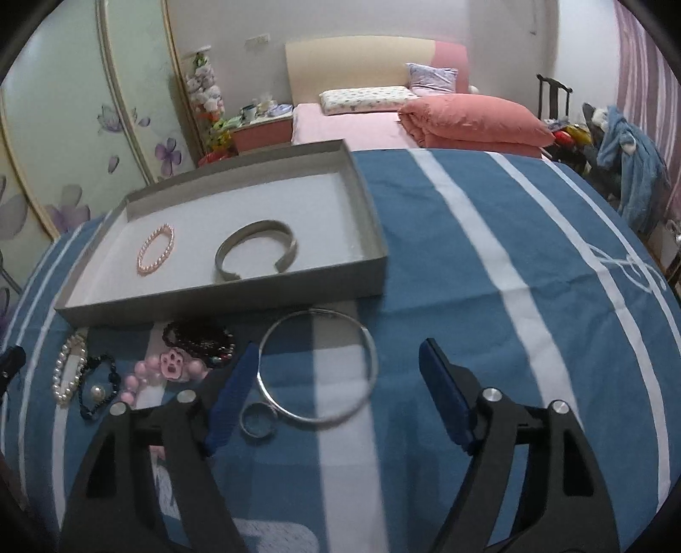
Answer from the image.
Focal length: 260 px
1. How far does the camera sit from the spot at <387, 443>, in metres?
~0.109 metres.
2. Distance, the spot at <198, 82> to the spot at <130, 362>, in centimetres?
~207.5 centimetres.
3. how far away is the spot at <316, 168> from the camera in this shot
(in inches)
~11.3 inches.
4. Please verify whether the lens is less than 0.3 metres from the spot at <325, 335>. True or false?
True.
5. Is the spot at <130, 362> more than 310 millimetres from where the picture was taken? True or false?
False.
